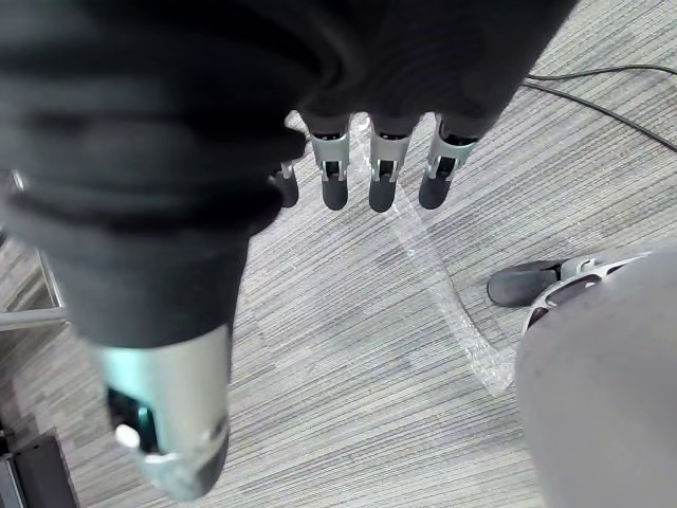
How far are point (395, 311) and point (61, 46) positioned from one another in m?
0.603

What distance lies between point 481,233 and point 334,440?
1.631 feet

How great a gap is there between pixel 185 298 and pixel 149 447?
0.032 m

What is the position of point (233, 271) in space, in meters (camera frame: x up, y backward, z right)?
(-0.001, -0.065, -0.019)

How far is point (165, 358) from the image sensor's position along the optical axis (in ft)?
0.200

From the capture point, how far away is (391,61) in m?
0.068

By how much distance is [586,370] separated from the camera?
0.359ft

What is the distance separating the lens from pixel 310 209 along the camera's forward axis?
67.3cm

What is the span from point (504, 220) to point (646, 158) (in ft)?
0.678

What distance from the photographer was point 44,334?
103.6 cm

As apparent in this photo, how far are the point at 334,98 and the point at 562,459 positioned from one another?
5.09 inches

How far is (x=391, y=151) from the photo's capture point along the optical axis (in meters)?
0.135

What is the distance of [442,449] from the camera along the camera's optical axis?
0.577 m

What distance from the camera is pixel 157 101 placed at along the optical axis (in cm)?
4.4

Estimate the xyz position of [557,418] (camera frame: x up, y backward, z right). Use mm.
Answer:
(-52, -110, 79)

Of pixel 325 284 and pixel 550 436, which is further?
pixel 325 284

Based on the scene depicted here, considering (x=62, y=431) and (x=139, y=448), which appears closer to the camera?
(x=139, y=448)

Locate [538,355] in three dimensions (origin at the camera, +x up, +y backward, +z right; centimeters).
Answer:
(-3.6, -13.3, 8.6)

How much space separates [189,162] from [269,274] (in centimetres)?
67.7

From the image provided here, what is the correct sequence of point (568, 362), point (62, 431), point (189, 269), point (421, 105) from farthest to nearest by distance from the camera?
point (62, 431) → point (568, 362) → point (421, 105) → point (189, 269)

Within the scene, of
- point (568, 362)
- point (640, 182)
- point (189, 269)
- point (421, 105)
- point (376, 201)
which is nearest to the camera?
point (189, 269)

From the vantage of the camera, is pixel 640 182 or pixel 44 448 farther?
pixel 44 448

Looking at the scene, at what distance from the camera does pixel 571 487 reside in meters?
0.095
